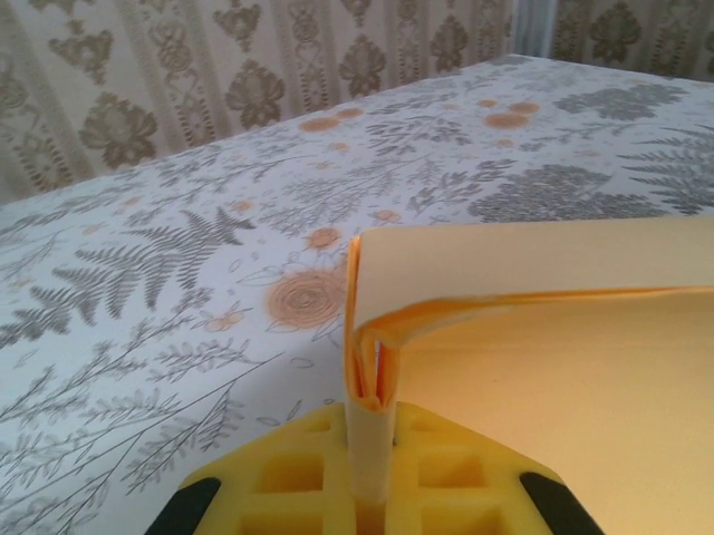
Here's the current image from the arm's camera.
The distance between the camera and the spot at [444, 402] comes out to 0.100 m.
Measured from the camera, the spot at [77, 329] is 0.224 m away.
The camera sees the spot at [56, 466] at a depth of 0.163 m.
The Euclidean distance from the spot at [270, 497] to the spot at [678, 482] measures 0.107 m.
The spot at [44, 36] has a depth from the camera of 0.352 m.
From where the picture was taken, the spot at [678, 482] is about 0.109 m away.
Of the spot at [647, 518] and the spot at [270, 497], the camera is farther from the spot at [647, 518].
